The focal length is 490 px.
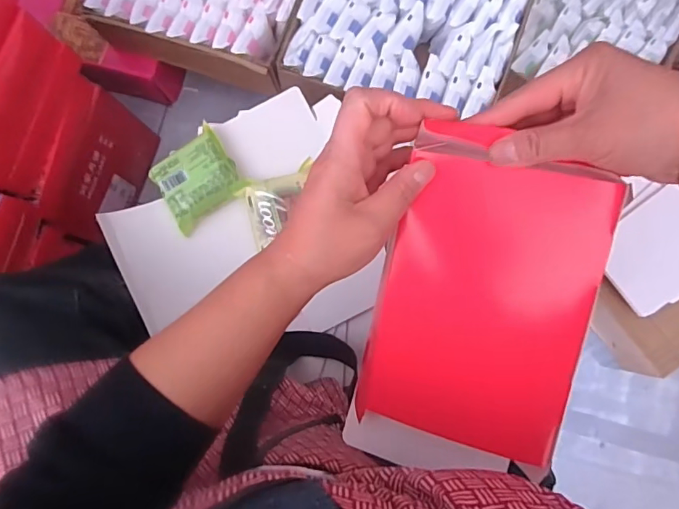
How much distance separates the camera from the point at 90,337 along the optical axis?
0.46 meters

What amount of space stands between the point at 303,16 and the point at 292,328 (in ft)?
1.45

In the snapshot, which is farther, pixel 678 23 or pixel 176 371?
pixel 678 23

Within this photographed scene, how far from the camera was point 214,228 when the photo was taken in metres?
0.61

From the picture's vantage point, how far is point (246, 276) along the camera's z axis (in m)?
0.29

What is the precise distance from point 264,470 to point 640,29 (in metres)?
0.87

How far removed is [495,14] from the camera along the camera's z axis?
684 mm

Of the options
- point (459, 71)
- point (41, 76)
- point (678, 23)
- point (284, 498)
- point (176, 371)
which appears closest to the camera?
point (284, 498)

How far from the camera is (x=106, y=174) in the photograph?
74.9 centimetres

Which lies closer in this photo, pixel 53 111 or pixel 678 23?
pixel 53 111

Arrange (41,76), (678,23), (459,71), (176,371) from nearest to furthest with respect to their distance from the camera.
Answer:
(176,371) < (41,76) < (459,71) < (678,23)

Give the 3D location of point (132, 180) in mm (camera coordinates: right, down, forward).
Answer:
(-351, -125, 825)

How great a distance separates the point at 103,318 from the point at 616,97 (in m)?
0.46

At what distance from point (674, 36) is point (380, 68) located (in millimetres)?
487

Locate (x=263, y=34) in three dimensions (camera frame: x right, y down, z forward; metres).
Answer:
(-0.111, -0.319, 0.702)

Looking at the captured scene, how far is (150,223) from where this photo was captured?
24.09 inches

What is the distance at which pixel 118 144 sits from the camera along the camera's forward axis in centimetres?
75.6

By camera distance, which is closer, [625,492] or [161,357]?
[161,357]

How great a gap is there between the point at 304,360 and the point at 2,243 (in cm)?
37.2

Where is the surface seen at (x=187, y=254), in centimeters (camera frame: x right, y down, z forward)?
(-18.9, 0.0, 60.5)

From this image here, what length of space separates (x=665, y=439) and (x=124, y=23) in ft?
3.50

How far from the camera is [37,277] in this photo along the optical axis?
17.67 inches

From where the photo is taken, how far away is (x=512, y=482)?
0.24 metres
